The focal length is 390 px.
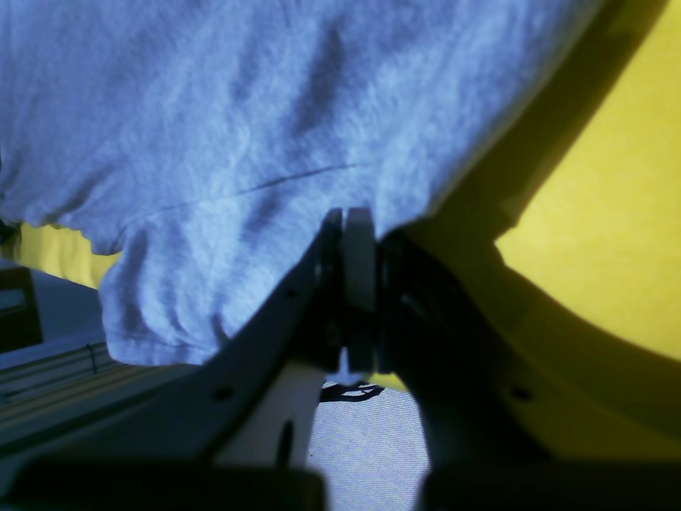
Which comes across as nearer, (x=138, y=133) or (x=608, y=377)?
(x=608, y=377)

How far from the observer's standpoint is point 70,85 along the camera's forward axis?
0.265 m

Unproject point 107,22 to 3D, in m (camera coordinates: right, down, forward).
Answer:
(-0.124, -0.125, 0.217)

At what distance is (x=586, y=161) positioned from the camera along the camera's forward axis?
7.9 cm

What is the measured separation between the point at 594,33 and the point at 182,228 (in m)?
0.173

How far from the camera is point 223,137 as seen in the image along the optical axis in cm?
16.2

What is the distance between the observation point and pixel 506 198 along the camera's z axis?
0.088m

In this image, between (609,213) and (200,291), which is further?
(200,291)

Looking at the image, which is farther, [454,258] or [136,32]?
[136,32]

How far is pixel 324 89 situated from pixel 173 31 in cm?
9.9

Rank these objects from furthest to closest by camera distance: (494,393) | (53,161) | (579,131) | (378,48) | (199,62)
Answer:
(53,161) → (199,62) → (378,48) → (579,131) → (494,393)

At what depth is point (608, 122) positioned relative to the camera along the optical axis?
7.6 cm

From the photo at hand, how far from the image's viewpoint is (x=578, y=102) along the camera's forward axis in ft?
0.254

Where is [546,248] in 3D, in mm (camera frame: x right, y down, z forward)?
(48, -2, 87)

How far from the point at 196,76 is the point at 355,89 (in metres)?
0.089

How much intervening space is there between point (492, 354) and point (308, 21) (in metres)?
0.114

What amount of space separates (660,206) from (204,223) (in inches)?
6.22

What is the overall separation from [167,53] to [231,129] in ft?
0.203

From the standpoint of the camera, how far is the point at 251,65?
14.6cm

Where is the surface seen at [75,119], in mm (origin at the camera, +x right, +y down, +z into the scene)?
(-174, -90, 269)

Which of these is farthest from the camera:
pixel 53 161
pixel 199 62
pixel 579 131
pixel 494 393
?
pixel 53 161

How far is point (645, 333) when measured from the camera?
7.7 cm

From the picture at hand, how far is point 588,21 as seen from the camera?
0.241 ft
